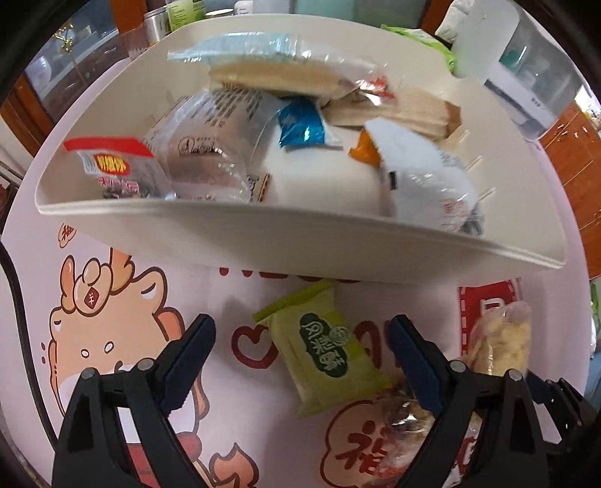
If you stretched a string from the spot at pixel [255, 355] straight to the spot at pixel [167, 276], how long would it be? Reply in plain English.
That's roughly 7.7 cm.
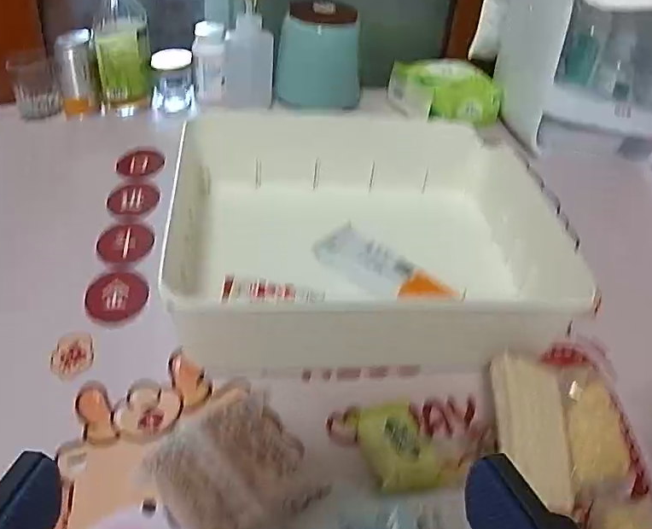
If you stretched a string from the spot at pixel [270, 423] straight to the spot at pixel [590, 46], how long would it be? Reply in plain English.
That's roughly 59.9 cm.
